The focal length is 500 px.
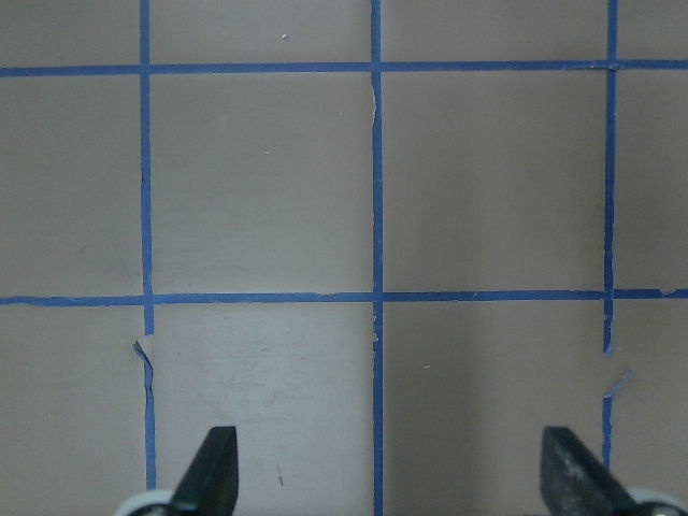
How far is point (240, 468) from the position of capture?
0.527 meters

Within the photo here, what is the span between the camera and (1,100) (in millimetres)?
517

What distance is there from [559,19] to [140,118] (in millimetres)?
447

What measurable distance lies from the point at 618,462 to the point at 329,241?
38.7 centimetres

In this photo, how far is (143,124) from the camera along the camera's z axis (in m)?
0.517

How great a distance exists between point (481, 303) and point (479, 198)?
11.0 cm

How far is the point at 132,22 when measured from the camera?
1.686 feet

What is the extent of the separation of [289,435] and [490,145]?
1.216 feet

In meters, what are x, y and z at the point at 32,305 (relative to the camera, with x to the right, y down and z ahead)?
(-0.333, 0.051, 0.523)

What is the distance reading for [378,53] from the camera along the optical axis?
0.515 metres

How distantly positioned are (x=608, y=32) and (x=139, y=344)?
58.8cm

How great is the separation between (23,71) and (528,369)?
61.4 centimetres

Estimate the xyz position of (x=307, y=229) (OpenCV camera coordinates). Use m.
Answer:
(-0.043, -0.029, 0.519)

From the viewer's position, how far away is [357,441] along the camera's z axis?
526 millimetres

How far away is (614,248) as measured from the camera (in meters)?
0.520

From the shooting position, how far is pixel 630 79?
0.515m

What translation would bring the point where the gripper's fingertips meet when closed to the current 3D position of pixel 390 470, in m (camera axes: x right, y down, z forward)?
(0.033, 0.168, 0.367)

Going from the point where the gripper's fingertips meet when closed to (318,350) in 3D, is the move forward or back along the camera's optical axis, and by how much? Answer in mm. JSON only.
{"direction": "forward", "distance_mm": 363}

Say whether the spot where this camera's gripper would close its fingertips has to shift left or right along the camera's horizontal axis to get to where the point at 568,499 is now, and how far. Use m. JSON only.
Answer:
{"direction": "right", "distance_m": 0.044}

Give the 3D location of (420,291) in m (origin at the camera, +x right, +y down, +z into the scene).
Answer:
(0.076, 0.036, 0.521)

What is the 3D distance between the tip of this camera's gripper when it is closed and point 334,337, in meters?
0.364

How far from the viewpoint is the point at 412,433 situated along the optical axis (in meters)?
0.526
